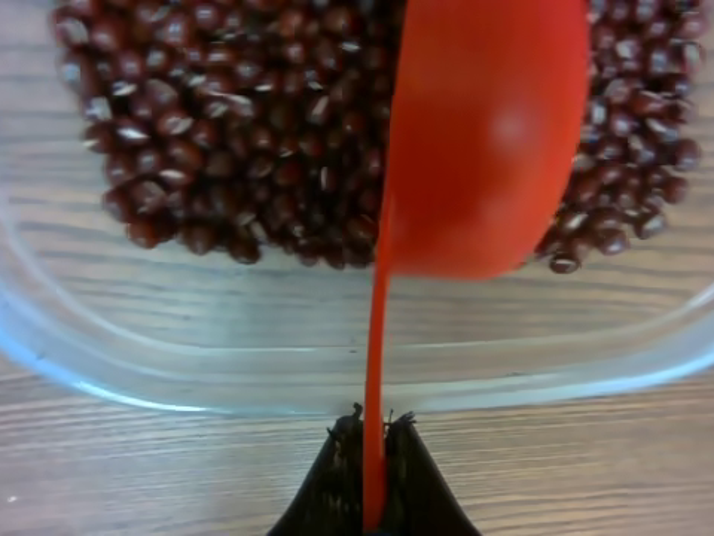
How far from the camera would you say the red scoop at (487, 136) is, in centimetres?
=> 9.4 centimetres
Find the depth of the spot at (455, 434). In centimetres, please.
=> 21.4 centimetres
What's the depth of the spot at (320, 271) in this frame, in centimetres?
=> 16.5 centimetres
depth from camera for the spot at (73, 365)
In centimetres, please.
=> 17.6 centimetres
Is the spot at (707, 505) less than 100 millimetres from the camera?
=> no
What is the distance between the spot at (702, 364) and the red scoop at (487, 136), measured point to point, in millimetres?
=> 185 millimetres
